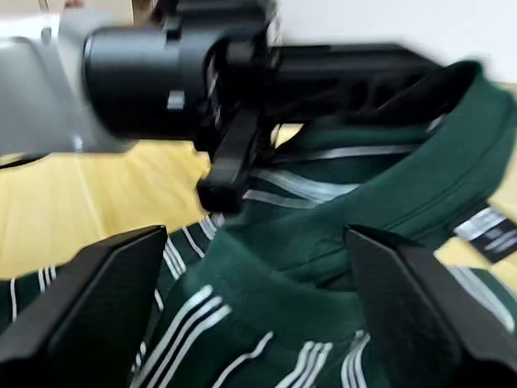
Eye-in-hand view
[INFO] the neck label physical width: 1.8cm
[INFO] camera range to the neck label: 9.3cm
